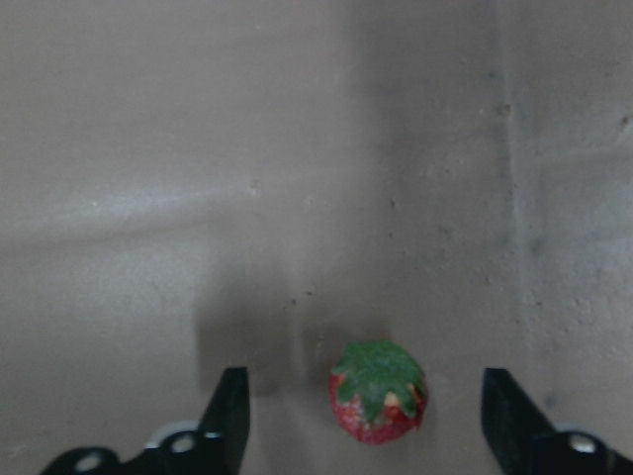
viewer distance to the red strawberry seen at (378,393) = 127 millimeters.
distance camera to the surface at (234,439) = 130 millimeters.
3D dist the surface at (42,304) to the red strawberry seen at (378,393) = 104 millimeters.
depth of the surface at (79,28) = 133 millimeters.
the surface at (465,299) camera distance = 154 millimeters.
